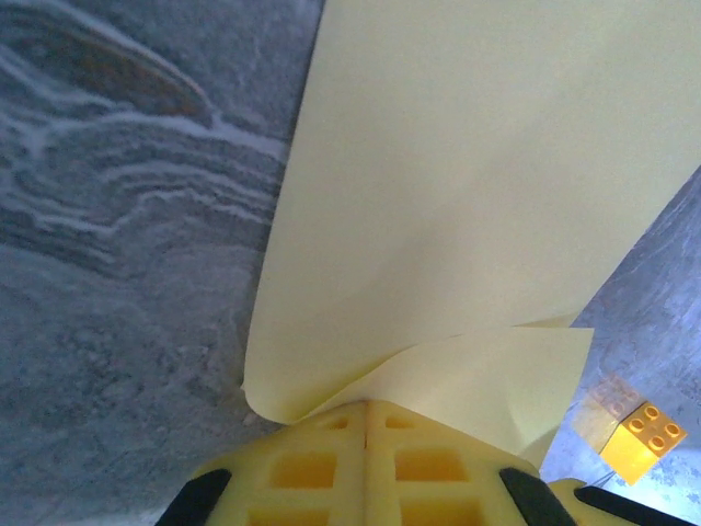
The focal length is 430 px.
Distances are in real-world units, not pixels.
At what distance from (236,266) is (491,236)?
0.05 meters

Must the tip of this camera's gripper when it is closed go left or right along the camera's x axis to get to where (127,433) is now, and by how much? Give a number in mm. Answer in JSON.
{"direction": "left", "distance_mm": 34}

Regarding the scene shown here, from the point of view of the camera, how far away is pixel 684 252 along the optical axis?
150 mm

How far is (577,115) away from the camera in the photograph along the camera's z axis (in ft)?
0.23

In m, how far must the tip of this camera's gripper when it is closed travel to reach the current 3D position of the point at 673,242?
0.12

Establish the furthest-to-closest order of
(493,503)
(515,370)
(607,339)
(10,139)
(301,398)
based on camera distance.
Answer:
(607,339) → (515,370) → (301,398) → (493,503) → (10,139)

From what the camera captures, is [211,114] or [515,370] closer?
[211,114]

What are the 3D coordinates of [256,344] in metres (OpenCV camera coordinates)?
(-0.014, 0.012, 0.063)

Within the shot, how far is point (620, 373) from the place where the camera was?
0.715ft

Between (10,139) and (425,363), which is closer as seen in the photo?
(10,139)

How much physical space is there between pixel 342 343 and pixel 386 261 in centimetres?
1.7

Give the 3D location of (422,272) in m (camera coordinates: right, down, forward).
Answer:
(0.011, 0.001, 0.073)

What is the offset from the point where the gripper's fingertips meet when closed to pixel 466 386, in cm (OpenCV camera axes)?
(2.7, -0.4, 1.6)

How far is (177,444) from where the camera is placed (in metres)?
0.07

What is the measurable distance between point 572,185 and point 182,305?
7.3 centimetres

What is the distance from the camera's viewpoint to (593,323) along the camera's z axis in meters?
0.14

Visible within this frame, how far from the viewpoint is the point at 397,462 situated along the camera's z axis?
6.9 centimetres

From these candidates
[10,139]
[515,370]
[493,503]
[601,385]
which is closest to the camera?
[10,139]

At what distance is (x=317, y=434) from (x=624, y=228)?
0.295 feet

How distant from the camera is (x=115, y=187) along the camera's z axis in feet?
0.13

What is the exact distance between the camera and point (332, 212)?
0.06 m

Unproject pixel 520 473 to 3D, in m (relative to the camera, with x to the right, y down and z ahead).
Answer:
(0.023, 0.030, 0.061)

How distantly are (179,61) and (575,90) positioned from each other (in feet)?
0.19

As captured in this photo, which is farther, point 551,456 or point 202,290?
point 551,456

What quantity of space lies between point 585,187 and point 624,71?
0.02m

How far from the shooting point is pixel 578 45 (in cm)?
6.1

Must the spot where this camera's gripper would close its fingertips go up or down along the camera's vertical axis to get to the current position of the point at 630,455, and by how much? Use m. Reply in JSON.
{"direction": "down", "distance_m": 0.116}
